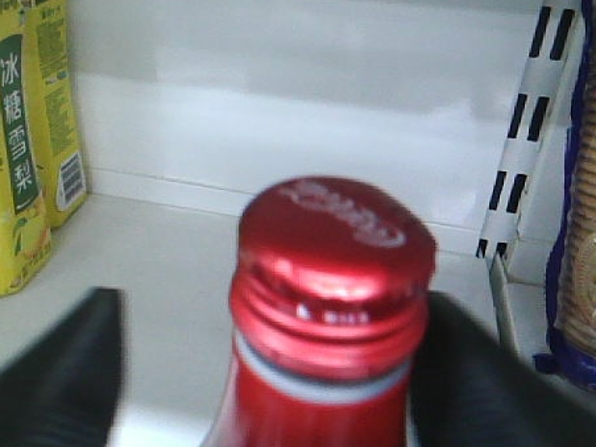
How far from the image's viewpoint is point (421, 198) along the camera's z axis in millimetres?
412

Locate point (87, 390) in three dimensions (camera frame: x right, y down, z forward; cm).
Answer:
(-2.7, 2.1, 8.5)

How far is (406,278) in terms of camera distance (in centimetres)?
8.4

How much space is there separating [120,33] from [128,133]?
2.61 inches

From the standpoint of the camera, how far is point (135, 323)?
340 millimetres

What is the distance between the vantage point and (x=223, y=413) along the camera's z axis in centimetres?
10.5

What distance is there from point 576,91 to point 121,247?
0.866 feet

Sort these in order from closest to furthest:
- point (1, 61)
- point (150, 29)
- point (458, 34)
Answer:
point (1, 61) < point (458, 34) < point (150, 29)

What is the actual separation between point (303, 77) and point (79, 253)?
0.170m

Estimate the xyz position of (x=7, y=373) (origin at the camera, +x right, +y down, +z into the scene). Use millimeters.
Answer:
(-38, 20, 86)

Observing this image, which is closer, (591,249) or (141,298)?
(591,249)

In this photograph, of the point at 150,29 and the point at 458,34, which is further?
the point at 150,29

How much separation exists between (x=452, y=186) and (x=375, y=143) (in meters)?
0.055

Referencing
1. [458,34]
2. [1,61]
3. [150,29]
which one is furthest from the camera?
[150,29]

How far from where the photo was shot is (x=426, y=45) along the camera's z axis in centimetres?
36.0

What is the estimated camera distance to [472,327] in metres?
0.105

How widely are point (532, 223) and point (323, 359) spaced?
1.116 feet

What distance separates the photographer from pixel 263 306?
8.4 cm

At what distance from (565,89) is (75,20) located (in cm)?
28.3

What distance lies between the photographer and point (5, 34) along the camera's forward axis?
0.977 feet

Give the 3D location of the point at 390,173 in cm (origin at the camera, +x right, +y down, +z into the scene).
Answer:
(5.8, -3.1, 40.5)

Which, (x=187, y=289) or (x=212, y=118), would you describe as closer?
(x=187, y=289)

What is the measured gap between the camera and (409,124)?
1.269 ft
